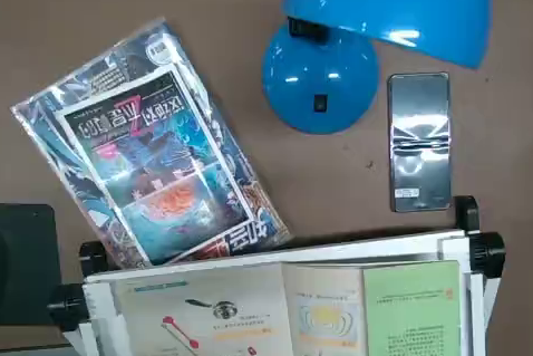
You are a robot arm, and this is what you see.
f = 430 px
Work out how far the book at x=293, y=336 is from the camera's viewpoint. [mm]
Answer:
443 mm
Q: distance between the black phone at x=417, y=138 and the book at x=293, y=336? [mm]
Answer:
283 mm
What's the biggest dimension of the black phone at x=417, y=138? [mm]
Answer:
168 mm
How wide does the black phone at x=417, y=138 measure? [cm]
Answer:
7.6 cm
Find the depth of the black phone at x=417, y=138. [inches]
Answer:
21.0 in
